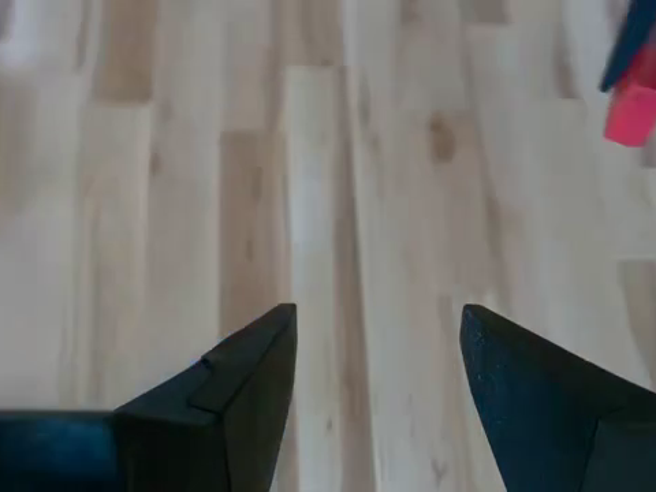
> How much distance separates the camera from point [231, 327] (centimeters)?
26.8 centimeters or so.
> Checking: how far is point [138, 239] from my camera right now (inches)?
The camera is 10.9 inches from point [138, 239].
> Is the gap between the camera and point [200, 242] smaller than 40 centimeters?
Yes
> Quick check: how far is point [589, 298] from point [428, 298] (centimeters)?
My estimate is 11.5 centimeters.
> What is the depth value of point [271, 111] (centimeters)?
The camera is 30.6 centimeters from point [271, 111].
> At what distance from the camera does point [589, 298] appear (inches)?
The depth is 11.6 inches.
